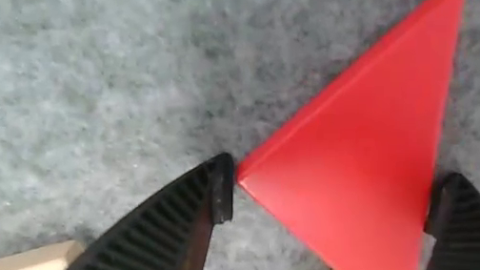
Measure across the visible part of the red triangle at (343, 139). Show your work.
True size ≈ 3.8 cm
Opposite edges: (280, 128), (434, 155)
Size in pixels = sqrt((434 - 280)^2 + (155 - 128)^2) = 156 px
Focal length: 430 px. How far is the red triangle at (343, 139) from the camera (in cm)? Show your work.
Distance = focal length * true size / size in pixels = 430 * 3.8 / 156 = 10.5 cm
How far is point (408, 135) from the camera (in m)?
0.104
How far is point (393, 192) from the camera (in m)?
0.109
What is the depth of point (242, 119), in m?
0.113
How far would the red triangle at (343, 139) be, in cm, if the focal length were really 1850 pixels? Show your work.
Distance = focal length * true size / size in pixels = 1850 * 3.8 / 156 = 45.1 cm
